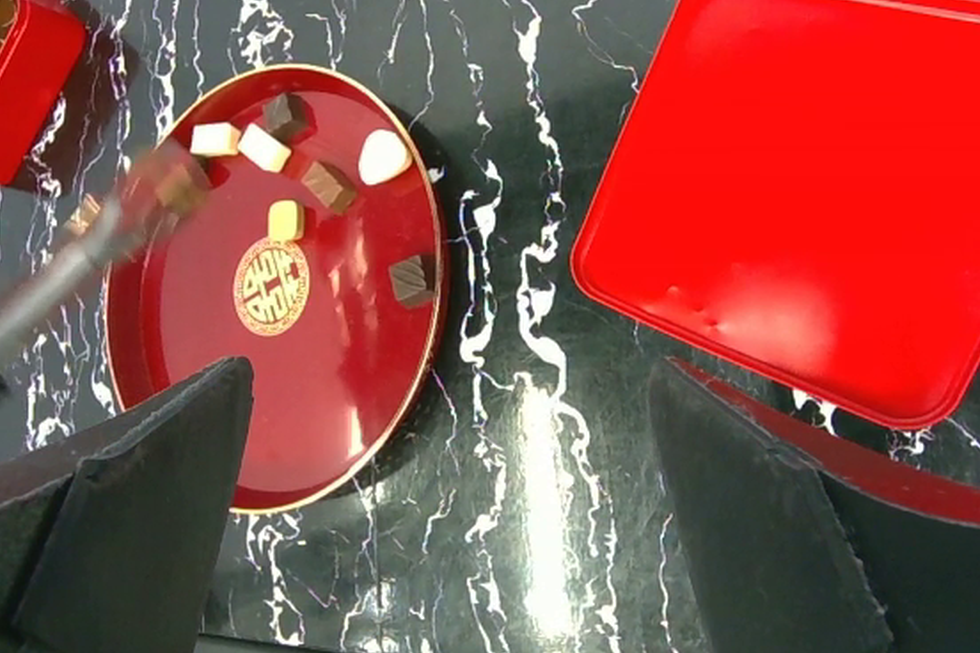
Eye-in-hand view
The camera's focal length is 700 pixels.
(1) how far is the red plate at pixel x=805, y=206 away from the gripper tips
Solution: 25.5 cm.
